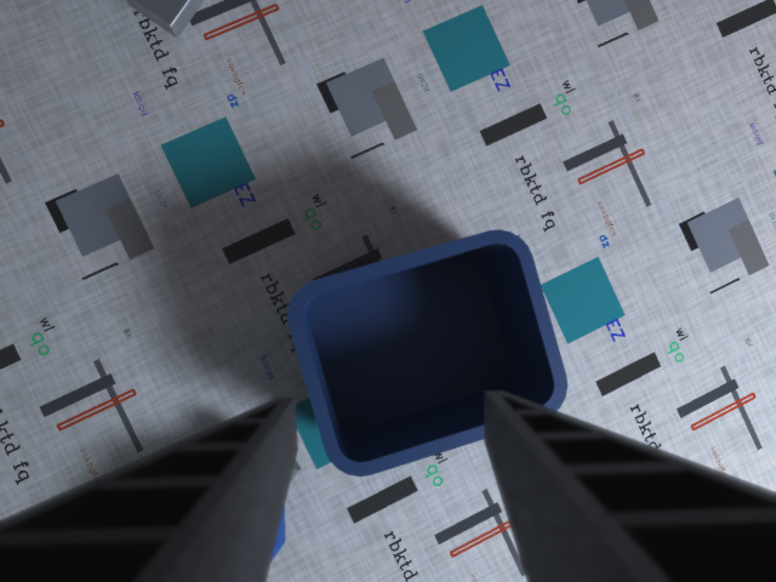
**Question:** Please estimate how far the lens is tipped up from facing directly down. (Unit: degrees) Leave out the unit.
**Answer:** 6

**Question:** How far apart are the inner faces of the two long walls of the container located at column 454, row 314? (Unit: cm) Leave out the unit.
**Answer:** 9.3

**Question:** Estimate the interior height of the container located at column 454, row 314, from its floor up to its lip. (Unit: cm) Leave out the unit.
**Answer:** 8.1

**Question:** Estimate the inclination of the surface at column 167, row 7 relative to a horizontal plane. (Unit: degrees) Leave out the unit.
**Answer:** 0

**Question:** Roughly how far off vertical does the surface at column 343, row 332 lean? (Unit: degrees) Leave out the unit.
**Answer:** 90

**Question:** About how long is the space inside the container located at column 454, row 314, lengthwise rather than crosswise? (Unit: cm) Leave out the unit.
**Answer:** 12.2

